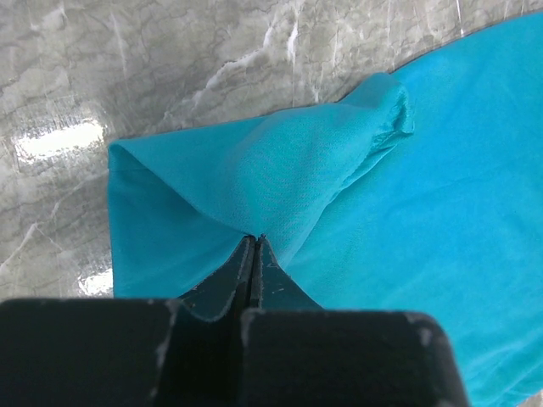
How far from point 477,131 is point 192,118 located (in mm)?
227

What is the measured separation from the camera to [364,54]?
0.217m

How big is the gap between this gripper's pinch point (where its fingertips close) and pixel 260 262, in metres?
0.039

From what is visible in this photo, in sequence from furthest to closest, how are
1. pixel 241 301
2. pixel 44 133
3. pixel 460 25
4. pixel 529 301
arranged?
pixel 529 301 → pixel 460 25 → pixel 44 133 → pixel 241 301

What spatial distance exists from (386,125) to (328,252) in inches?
3.76

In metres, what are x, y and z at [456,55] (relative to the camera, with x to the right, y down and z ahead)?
(0.135, -0.109, 0.239)

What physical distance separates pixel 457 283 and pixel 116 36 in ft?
1.071

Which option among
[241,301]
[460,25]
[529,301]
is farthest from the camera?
[529,301]

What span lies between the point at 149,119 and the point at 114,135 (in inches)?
0.79

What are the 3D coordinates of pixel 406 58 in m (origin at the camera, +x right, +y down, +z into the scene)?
(0.095, -0.103, 0.230)

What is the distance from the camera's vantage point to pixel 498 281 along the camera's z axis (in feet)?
1.077

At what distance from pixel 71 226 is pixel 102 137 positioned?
0.050 metres

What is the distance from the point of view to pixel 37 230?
171 mm

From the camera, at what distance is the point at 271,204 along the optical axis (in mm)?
186

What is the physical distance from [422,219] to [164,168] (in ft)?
0.666

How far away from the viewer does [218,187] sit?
0.184 meters

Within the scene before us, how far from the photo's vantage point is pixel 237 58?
7.40 inches

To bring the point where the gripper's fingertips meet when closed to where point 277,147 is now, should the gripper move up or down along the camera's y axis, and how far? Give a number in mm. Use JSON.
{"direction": "up", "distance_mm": 51}

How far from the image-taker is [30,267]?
0.173m

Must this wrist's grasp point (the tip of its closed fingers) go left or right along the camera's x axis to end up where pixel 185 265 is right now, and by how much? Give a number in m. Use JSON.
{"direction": "left", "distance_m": 0.044}

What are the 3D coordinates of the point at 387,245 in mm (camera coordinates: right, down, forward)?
(91, 31, 259)

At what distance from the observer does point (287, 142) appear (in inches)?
7.40

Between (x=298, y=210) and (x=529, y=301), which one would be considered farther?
(x=529, y=301)

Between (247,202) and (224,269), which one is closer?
(224,269)

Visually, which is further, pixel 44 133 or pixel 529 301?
pixel 529 301

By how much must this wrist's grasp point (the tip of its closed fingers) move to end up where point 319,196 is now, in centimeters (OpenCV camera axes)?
(3.6, -2.3, 5.2)

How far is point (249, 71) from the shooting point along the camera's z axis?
192mm
